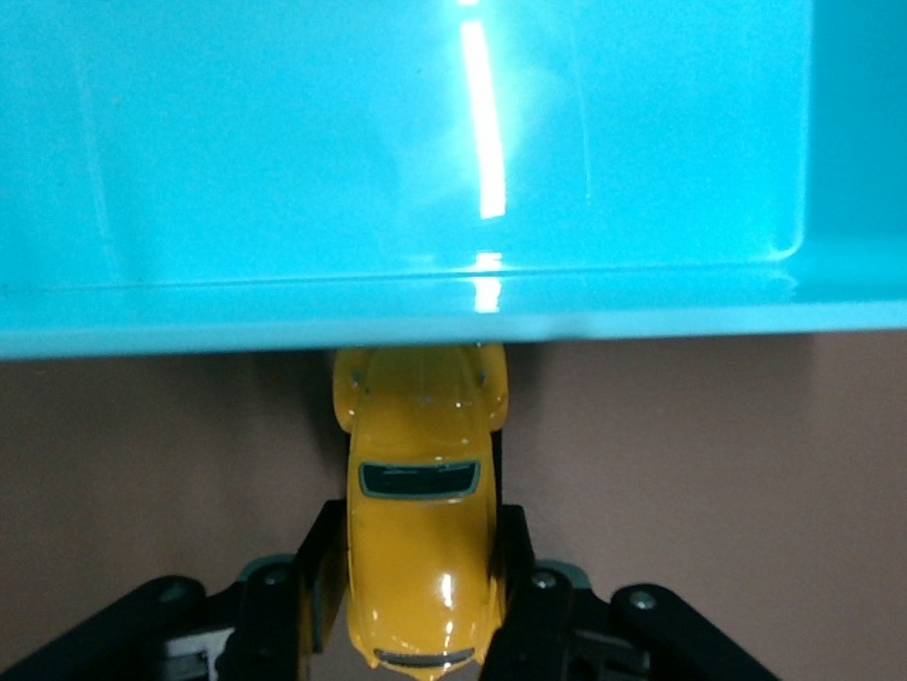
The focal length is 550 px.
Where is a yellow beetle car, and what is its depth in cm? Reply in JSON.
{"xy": [423, 538], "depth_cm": 13.4}
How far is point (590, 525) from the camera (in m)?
0.190
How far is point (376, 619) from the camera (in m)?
0.134
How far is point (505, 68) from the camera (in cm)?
17.2
